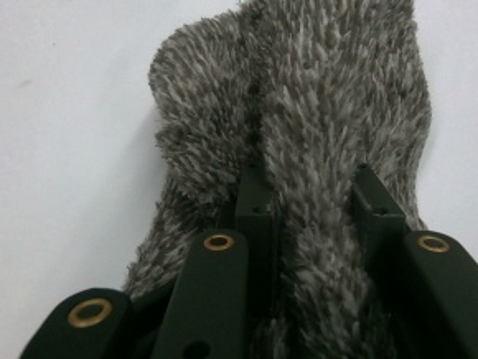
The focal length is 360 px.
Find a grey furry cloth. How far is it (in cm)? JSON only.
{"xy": [290, 86], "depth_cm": 8.3}
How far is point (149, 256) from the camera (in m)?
0.094
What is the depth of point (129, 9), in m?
0.168
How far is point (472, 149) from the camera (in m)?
0.141
